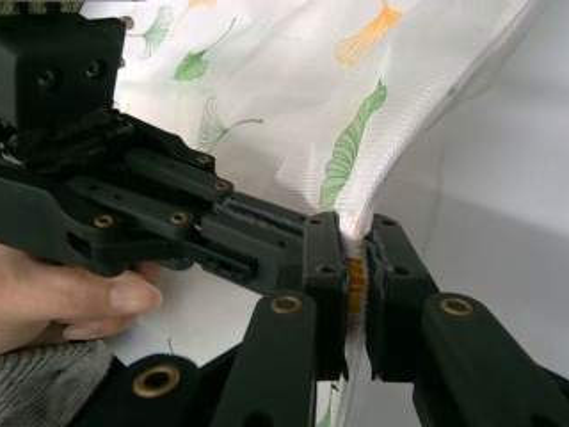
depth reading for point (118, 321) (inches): 8.0
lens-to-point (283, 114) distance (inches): 8.8
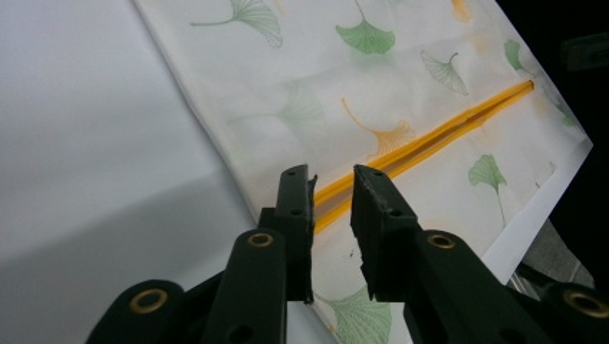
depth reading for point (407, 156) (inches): 8.4
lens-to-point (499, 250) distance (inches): 8.9
